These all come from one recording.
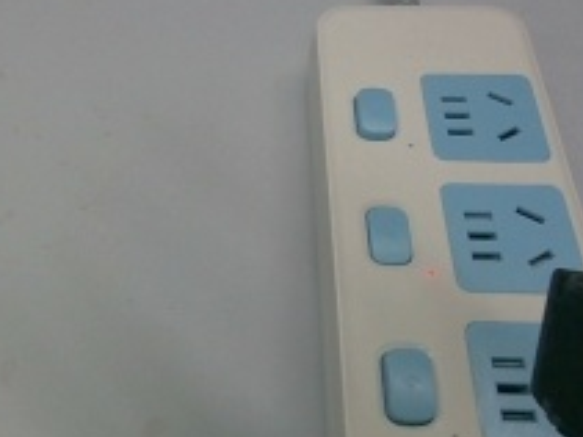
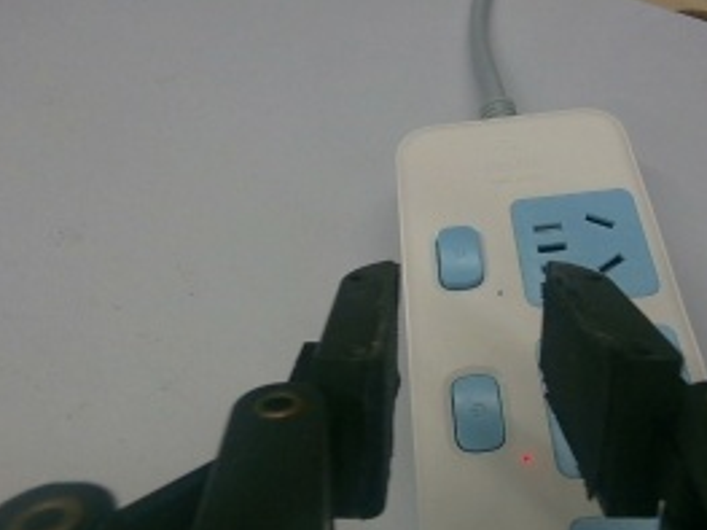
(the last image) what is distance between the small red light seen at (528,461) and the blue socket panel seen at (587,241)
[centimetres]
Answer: Around 6.1cm.
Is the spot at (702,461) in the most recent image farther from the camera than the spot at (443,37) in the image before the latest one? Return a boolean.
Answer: False
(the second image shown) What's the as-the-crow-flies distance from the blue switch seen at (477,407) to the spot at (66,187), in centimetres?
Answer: Around 18.5cm.
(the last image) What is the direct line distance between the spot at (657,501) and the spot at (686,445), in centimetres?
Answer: Around 1.3cm.
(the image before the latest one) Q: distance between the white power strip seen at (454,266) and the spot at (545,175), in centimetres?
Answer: Around 4.3cm.
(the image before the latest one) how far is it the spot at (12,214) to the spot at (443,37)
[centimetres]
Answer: Around 15.7cm.
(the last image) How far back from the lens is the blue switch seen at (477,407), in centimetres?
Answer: Around 13.4cm.
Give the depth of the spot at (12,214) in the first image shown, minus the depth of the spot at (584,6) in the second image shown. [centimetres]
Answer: -4.8cm.
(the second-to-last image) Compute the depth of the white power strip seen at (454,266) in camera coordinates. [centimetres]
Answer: Around 16.8cm.
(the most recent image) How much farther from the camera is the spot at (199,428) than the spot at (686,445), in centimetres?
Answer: Around 11.2cm.
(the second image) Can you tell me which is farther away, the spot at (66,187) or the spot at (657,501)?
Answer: The spot at (66,187).
